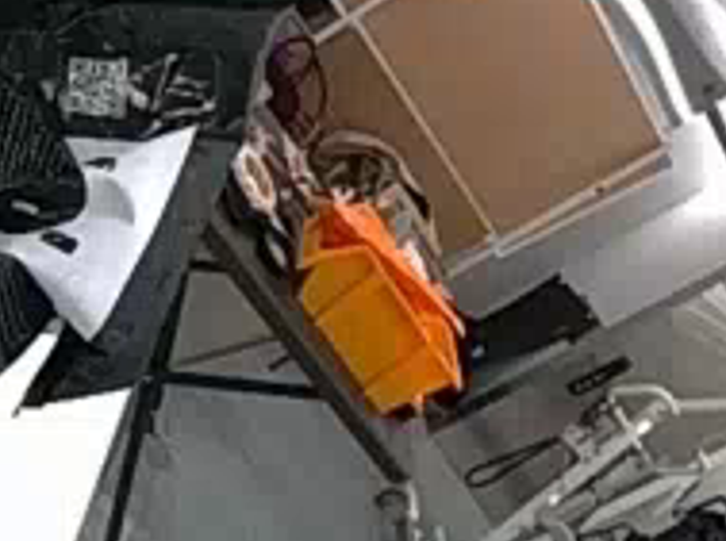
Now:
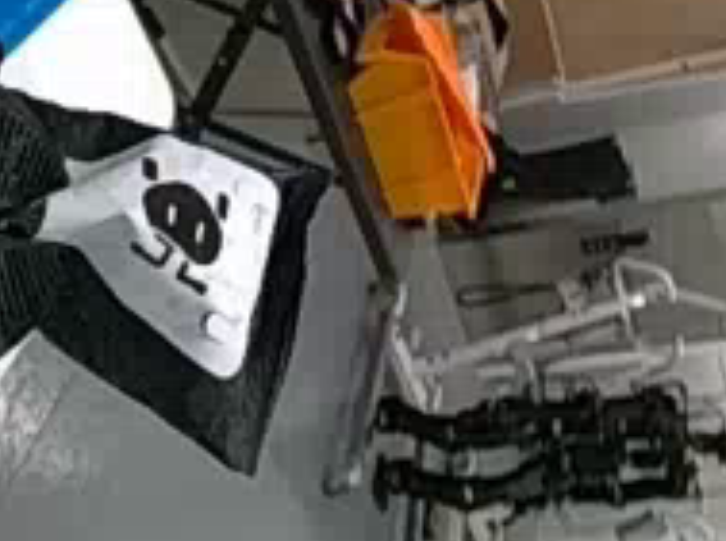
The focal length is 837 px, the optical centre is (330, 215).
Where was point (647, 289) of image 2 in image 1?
[648, 411]
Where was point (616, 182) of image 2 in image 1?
[577, 317]
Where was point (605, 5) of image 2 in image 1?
[507, 158]
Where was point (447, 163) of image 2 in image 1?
[418, 340]
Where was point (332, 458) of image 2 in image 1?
out of view
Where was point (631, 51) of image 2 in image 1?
[547, 191]
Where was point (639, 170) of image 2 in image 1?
[594, 299]
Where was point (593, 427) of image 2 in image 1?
out of view
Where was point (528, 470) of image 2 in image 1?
out of view
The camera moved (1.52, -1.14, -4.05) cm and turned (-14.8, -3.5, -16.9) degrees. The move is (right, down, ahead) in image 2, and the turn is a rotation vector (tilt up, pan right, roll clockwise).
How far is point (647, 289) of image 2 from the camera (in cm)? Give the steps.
In image 1: (648, 411)
Lens distortion: small
Without the rotation = (648, 411) rotated by (14.8, 3.5, 16.9) degrees = (654, 286)
Parallax in x = 654 - 647 = 7 px, too small to triangulate
Depth by eye ≈ 346.9 cm
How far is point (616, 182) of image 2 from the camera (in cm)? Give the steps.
In image 1: (577, 317)
Lens distortion: small
Without the rotation = (577, 317) rotated by (14.8, 3.5, 16.9) degrees = (621, 179)
Parallax in x = 621 - 616 = 5 px, too small to triangulate
Depth by eye ≈ 503.8 cm
